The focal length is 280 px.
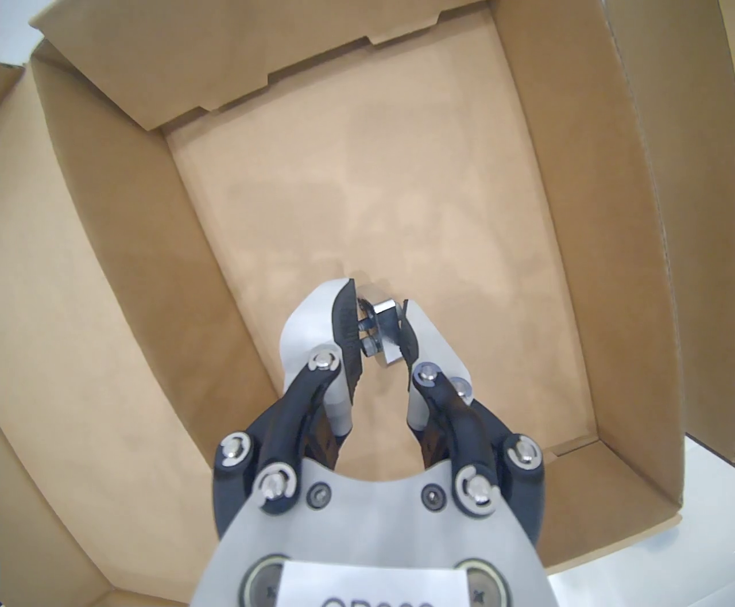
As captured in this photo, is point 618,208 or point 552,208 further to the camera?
point 552,208

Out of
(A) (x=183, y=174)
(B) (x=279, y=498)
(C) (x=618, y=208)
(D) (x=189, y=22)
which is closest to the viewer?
(B) (x=279, y=498)

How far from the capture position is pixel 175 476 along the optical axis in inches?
5.15

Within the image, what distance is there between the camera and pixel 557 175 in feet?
0.50

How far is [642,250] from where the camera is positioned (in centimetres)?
12.2

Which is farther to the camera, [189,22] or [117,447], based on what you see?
[117,447]

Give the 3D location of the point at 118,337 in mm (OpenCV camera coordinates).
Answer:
(-102, 14, 112)

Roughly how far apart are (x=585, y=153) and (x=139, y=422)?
25.8 centimetres

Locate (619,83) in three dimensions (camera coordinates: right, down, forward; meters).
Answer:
(0.111, -0.095, 0.104)

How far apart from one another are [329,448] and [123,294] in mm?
102

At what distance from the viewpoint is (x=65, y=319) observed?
11.7 cm

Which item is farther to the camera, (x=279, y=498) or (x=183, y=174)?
(x=183, y=174)

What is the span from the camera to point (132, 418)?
126 millimetres

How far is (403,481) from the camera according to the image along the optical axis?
6.3cm

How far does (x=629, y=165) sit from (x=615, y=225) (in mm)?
30

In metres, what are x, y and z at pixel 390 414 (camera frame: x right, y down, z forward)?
(0.020, 0.072, 0.181)

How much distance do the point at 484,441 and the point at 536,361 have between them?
0.426 feet

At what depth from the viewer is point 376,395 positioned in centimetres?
17.8

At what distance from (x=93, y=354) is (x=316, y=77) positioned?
6.93 inches

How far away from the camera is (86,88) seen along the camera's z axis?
10.6 centimetres

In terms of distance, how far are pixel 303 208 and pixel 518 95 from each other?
135 millimetres

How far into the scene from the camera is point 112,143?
0.12 meters

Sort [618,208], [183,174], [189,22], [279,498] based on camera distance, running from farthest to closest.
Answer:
1. [183,174]
2. [618,208]
3. [189,22]
4. [279,498]
